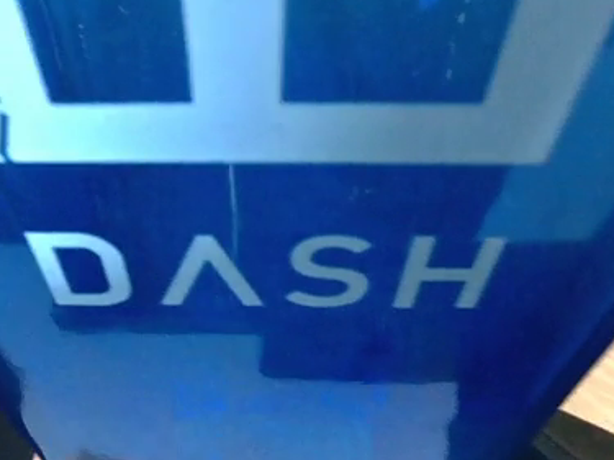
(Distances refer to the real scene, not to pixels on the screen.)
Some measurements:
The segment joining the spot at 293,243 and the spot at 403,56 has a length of 1.9 centimetres.
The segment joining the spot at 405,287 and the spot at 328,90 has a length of 2.3 centimetres.
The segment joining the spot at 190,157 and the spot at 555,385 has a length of 4.8 centimetres.
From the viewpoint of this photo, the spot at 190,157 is 5.2 centimetres away.
